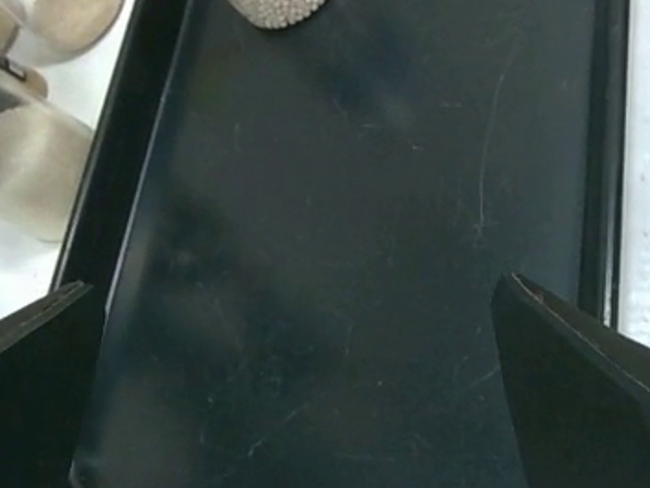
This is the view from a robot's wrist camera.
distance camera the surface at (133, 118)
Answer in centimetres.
35.8 cm

